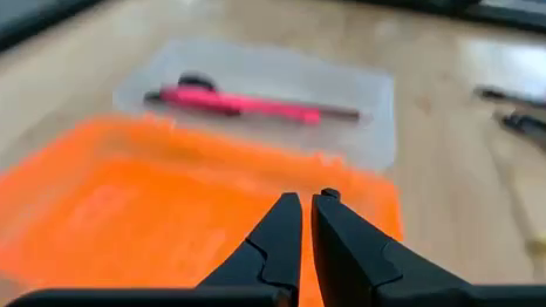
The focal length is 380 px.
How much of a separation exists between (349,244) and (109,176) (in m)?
0.230

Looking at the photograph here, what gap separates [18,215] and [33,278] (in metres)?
0.042

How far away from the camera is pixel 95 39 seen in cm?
43.1

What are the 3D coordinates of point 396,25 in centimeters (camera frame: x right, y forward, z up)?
(19.2, 58.4, 19.9)

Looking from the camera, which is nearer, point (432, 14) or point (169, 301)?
point (169, 301)

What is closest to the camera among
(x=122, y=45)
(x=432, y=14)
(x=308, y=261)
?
(x=308, y=261)

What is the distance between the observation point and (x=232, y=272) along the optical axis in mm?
64

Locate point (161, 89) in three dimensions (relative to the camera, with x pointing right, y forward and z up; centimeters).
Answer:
(-9.9, 33.3, 5.7)

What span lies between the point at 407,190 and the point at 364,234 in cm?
23.5

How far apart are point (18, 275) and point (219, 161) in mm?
137

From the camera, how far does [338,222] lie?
0.086 meters

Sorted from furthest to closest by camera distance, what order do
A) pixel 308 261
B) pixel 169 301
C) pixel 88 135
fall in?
pixel 88 135, pixel 308 261, pixel 169 301

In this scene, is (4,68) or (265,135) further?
(4,68)

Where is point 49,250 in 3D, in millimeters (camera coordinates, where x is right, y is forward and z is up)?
(-129, 217, -56)

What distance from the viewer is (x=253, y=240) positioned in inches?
3.01

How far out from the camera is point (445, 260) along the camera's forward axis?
25.2 cm

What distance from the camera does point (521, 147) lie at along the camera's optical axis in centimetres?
36.0

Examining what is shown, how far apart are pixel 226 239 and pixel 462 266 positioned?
0.153m

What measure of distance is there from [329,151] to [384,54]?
0.794ft

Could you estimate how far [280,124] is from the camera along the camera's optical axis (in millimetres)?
331

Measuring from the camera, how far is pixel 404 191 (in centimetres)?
29.6

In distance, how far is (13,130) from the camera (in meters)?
0.301

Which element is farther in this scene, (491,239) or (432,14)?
(432,14)
